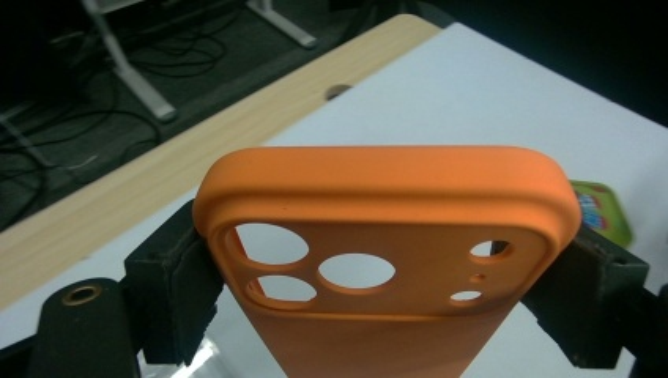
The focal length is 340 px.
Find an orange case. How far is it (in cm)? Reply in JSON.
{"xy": [404, 203], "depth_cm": 5.7}
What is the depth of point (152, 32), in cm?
159.7
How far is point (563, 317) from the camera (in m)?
0.073
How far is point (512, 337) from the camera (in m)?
0.286
